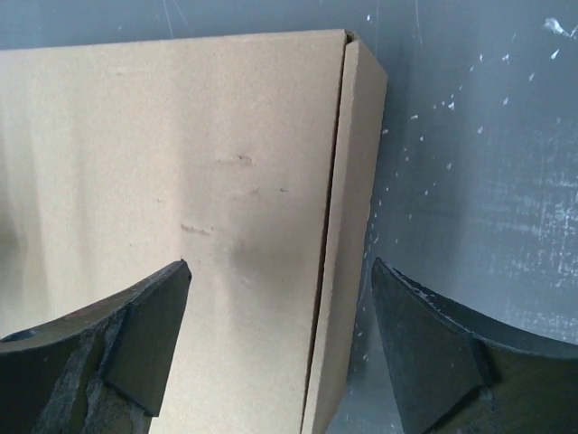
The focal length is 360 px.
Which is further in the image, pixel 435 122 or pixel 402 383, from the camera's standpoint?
pixel 435 122

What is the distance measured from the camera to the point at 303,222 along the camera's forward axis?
5.52 inches

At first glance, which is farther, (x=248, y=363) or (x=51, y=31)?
(x=51, y=31)

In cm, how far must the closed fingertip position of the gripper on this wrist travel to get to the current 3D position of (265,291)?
1.3

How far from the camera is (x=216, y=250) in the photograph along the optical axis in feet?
0.530

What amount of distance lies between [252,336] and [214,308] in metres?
0.023

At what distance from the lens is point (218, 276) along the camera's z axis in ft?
0.535

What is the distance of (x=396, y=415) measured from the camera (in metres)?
0.204

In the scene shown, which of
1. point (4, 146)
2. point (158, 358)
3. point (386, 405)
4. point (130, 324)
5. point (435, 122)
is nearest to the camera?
point (130, 324)

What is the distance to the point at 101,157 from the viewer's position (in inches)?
7.46

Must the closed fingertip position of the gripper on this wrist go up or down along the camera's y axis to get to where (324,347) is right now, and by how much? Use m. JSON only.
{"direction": "down", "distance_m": 0.033}

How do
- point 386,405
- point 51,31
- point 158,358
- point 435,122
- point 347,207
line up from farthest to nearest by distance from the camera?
point 51,31
point 386,405
point 435,122
point 347,207
point 158,358

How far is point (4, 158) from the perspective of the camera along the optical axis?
0.763 ft

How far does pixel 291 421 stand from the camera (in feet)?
0.517

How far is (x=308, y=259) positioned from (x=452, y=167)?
0.091 meters

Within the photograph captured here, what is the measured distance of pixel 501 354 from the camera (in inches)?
2.45

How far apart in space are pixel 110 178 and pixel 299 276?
0.387 ft

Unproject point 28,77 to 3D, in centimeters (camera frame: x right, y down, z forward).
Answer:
(-15.6, -8.5, 20.9)

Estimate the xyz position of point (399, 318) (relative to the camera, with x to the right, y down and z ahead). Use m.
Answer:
(0.036, 0.032, 0.115)

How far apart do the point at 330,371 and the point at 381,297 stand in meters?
0.053

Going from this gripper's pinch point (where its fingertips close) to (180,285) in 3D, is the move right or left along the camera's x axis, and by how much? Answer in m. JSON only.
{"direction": "left", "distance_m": 0.039}

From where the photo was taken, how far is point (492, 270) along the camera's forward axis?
17.3 cm

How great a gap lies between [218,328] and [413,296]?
0.099 metres

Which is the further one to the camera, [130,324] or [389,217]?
[389,217]

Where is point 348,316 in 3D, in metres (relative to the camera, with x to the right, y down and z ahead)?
(0.031, 0.050, 0.184)

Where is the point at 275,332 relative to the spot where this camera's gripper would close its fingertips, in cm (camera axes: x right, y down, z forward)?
(-0.2, 2.9, 0.5)

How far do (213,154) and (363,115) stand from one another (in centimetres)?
6.6
